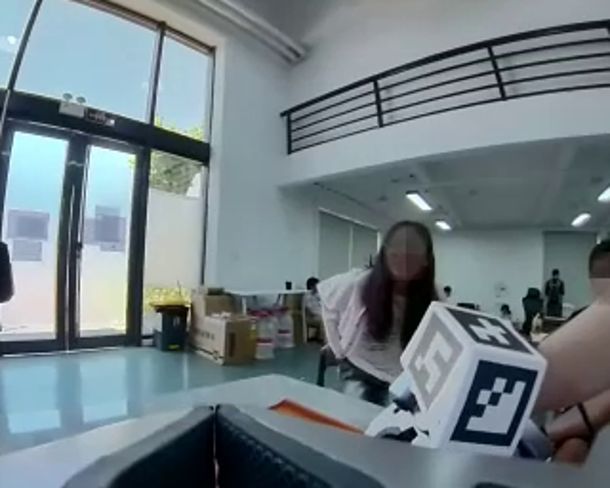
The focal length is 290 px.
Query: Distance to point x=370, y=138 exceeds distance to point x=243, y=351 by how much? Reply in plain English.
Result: The gap is 73 cm.
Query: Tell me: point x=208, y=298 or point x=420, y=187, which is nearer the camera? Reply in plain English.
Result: Closer: point x=208, y=298
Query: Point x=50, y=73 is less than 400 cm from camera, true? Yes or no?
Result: Yes
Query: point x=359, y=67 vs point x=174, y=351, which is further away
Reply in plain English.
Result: Point x=359, y=67 is more distant.
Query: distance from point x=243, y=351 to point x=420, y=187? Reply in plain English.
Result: I'd say 365 cm.
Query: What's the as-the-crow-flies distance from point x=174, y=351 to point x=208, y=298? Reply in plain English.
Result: About 74 cm, straight-line.
